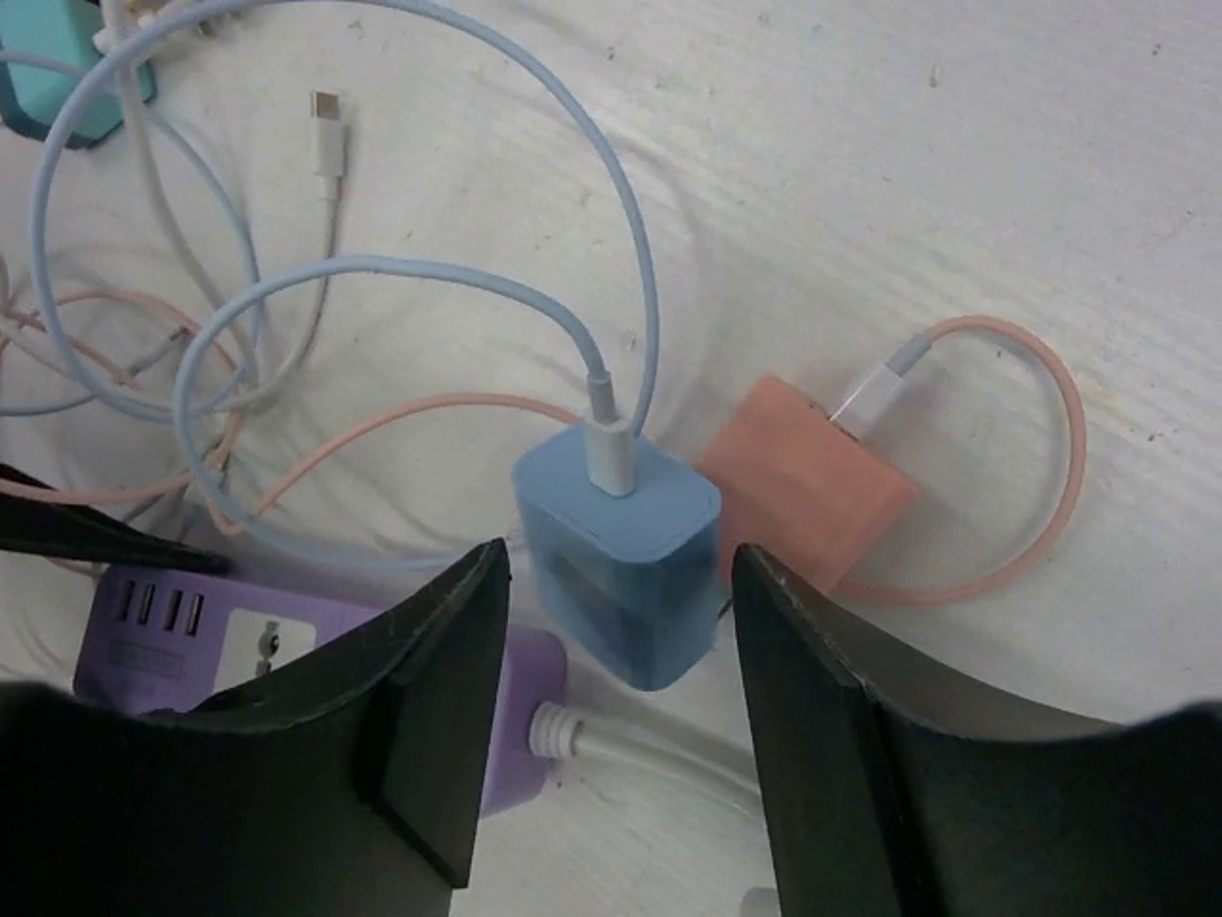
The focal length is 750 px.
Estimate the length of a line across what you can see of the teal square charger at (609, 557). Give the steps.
Real size ≈ 3.8 cm
Edge pixels: (532, 561), (717, 553)
Apparent size = √((717 - 532)² + (561 - 553)²) = 185 px
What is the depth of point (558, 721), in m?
0.200
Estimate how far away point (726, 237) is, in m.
0.189
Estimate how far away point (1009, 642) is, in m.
0.173
